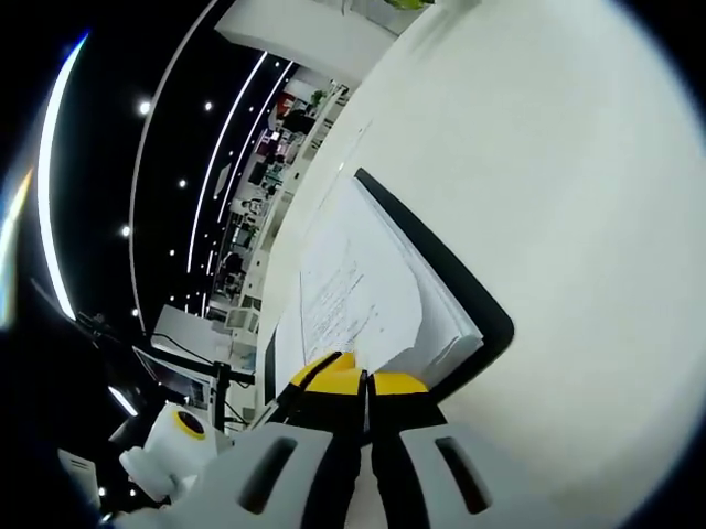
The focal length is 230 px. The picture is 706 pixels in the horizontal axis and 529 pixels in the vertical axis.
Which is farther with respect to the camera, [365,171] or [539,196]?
[365,171]

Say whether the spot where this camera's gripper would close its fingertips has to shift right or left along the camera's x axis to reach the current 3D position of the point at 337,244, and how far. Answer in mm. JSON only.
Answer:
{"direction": "left", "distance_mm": 35}

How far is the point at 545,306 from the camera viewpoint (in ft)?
0.254

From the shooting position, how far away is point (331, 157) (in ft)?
1.944

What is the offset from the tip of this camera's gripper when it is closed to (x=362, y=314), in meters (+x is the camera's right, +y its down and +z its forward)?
(-0.004, -0.027, 0.056)

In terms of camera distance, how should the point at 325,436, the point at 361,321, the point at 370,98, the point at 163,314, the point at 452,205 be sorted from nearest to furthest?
the point at 325,436 → the point at 452,205 → the point at 361,321 → the point at 370,98 → the point at 163,314

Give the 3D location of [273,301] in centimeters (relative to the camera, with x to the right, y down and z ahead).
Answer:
(-25.7, 9.0, 63.2)

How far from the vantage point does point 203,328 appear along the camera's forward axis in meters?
3.889

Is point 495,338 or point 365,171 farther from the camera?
point 365,171

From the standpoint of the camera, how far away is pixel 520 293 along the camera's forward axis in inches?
3.57

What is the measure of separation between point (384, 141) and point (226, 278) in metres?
5.349

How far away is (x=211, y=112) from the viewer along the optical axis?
2.976m

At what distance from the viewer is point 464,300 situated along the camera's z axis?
0.116 metres

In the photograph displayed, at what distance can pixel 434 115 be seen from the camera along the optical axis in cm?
20.1

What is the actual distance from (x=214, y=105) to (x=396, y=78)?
185.87 inches

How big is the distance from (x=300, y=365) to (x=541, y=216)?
0.934 ft

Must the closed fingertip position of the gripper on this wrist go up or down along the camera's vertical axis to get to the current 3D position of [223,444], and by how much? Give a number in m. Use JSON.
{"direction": "down", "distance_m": 0.061}

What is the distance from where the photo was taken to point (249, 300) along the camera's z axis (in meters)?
3.088

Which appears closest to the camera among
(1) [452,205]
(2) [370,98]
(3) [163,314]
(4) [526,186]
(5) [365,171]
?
(4) [526,186]

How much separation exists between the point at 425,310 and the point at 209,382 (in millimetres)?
598

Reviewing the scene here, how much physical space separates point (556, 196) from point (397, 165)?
0.595 ft

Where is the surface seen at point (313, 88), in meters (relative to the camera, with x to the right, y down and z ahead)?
(-1.304, -4.880, 4.761)

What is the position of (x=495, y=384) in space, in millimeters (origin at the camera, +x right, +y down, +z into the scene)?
(62, 53, 85)

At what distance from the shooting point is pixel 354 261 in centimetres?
22.4

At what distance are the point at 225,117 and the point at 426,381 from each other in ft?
17.806

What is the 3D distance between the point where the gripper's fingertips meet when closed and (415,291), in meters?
0.056

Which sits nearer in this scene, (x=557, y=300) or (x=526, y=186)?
(x=557, y=300)
